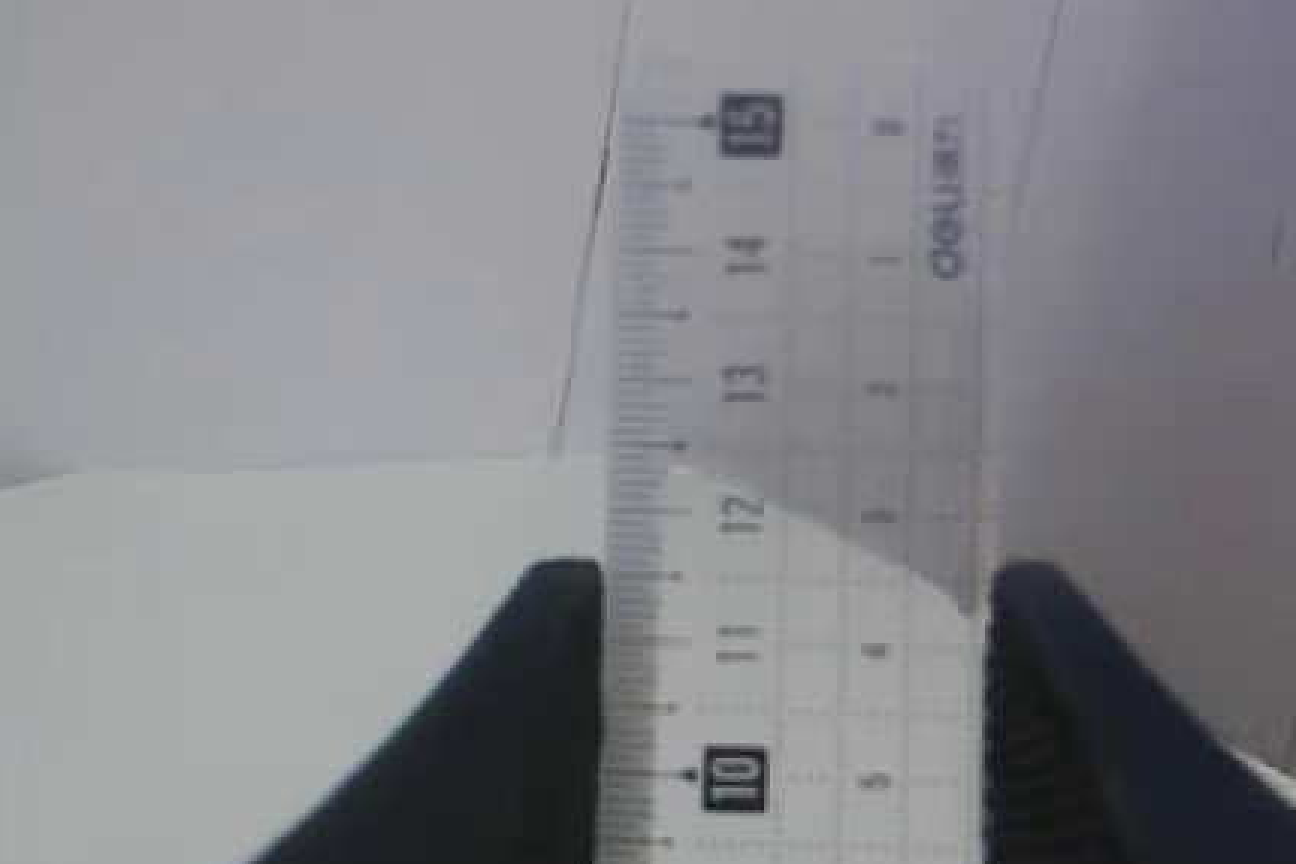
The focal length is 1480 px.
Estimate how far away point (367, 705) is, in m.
0.580
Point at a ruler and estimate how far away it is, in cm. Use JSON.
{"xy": [802, 557], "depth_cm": 11.5}
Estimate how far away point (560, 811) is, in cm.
10.1
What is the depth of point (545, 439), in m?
0.961
